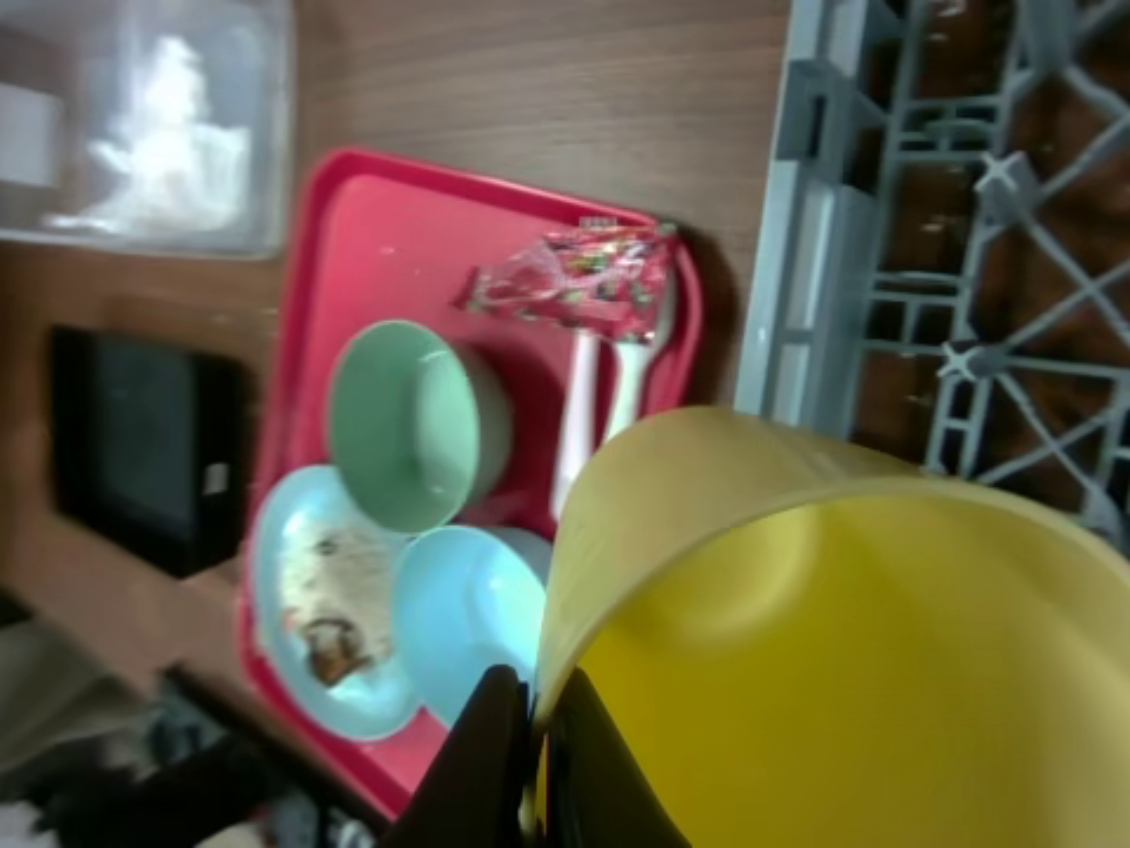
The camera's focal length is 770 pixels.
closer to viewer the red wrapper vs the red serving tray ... the red wrapper
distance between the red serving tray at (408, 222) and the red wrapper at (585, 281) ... 142 millimeters
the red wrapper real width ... 47 millimeters
